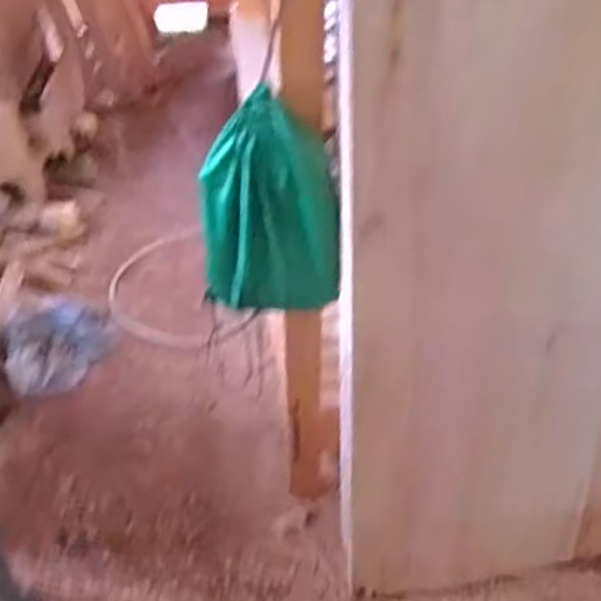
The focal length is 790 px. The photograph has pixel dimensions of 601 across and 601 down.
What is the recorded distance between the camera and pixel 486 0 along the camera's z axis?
3.736ft

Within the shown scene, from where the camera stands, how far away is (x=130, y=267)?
8.525 feet

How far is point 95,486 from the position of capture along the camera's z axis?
187.9 centimetres

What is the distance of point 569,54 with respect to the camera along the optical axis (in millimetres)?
1182

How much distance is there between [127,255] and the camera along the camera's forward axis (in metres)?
2.65

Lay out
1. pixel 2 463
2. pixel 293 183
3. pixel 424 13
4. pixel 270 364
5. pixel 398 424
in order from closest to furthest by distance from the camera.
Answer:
1. pixel 424 13
2. pixel 293 183
3. pixel 398 424
4. pixel 2 463
5. pixel 270 364

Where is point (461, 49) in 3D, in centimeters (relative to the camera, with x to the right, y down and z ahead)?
(22.5, -35.0, 116.0)

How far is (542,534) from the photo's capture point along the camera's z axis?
1636 mm

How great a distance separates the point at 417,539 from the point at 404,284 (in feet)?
1.93

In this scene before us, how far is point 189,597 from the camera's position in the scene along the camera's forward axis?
1.66 metres

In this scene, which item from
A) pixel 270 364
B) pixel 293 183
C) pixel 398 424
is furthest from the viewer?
pixel 270 364

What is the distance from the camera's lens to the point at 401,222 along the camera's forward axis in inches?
49.57

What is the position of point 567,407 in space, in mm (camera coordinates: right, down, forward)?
(501, 202, 1490)

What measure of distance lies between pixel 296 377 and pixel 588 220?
65.8 centimetres

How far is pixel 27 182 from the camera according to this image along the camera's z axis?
274.4 cm

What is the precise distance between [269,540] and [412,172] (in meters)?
0.94

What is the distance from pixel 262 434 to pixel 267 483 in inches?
6.51

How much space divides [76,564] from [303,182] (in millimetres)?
989

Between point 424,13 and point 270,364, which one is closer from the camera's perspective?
point 424,13

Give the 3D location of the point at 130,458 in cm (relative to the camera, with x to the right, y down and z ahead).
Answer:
(-43.2, 40.0, 196.7)

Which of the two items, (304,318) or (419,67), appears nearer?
(419,67)

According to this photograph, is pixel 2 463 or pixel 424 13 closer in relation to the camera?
pixel 424 13

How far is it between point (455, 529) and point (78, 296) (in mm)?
1400
